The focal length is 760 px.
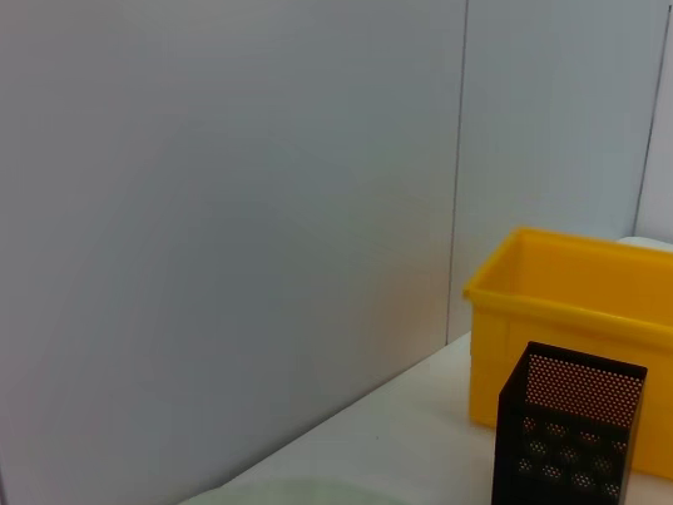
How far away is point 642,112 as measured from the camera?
0.904 m

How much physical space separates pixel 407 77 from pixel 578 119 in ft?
0.969

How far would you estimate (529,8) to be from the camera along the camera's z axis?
66.3cm

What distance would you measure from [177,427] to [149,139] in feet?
0.627

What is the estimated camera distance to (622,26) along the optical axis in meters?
0.804

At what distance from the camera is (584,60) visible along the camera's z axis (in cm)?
76.3

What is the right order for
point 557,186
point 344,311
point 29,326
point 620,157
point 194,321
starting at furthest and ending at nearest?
point 620,157
point 557,186
point 344,311
point 194,321
point 29,326

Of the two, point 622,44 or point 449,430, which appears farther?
point 622,44

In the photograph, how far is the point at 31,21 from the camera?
360 mm

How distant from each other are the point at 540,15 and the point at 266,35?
323mm

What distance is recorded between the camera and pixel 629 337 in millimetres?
502

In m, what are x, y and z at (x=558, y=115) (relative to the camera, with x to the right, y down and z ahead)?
(0.219, -0.135, 0.756)

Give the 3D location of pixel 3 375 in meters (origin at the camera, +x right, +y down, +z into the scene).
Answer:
(-0.172, 0.064, 0.399)

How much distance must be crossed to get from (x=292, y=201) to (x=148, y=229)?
112 millimetres

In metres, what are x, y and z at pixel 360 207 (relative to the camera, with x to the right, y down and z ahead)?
(0.018, -0.034, 0.566)

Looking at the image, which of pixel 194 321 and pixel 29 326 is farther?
pixel 194 321

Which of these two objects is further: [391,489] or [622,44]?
[622,44]

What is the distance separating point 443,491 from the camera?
0.529 m

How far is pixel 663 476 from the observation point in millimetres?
539

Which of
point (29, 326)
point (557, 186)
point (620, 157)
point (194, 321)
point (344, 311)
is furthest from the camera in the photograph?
point (620, 157)

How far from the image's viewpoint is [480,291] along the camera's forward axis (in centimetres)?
53.8

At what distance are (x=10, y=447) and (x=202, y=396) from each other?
0.412ft

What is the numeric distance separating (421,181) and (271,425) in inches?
8.87
